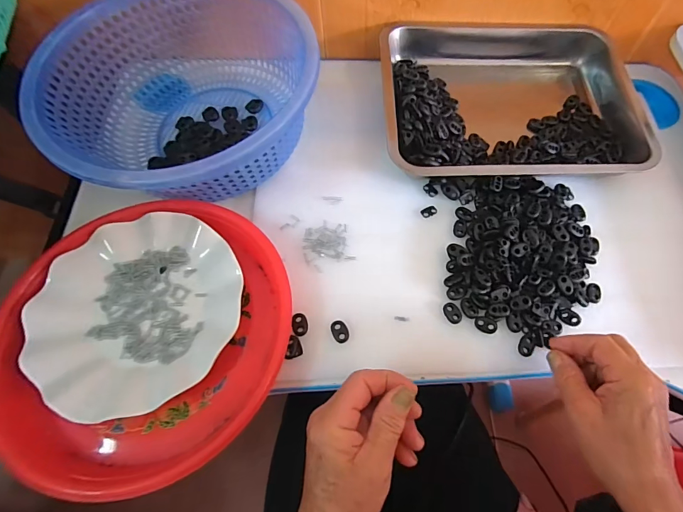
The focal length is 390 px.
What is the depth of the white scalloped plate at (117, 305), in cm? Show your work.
Edges: (21, 318), (240, 318)
Actual span ≈ 20.5 cm
Span in pixels = 240 - 21 = 219 px
Depth = focal length * actual span / span in pixels = 390 * 20.5 / 219 = 36.5 cm
